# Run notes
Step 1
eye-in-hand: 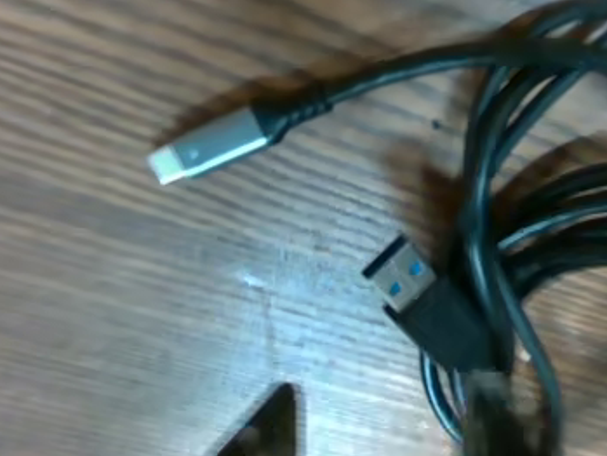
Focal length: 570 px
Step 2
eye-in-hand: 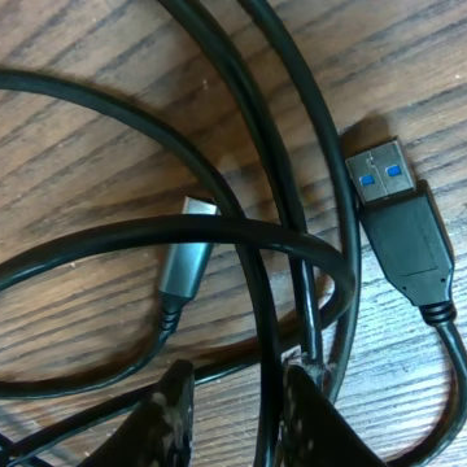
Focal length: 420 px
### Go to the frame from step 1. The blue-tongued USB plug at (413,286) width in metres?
0.017 meters

